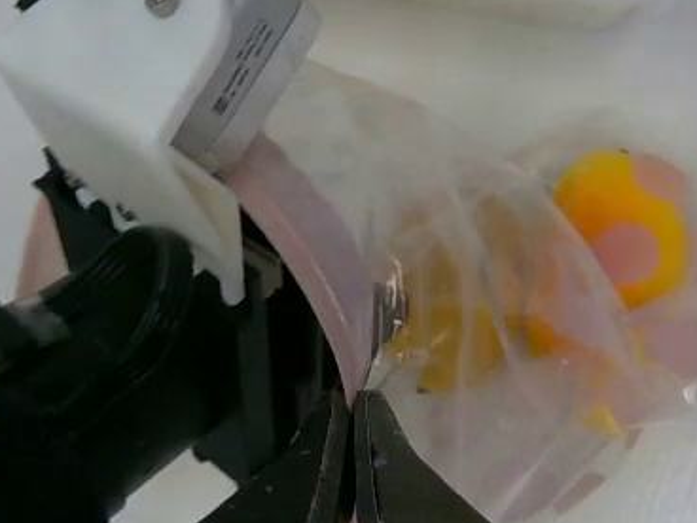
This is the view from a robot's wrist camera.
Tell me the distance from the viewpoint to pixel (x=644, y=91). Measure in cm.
35.7
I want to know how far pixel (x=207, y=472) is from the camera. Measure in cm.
38.6
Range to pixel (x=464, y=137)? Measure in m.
0.378
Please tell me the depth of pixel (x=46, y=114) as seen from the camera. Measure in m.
0.155
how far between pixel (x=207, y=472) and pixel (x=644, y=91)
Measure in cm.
29.1
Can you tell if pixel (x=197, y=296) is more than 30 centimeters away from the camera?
no
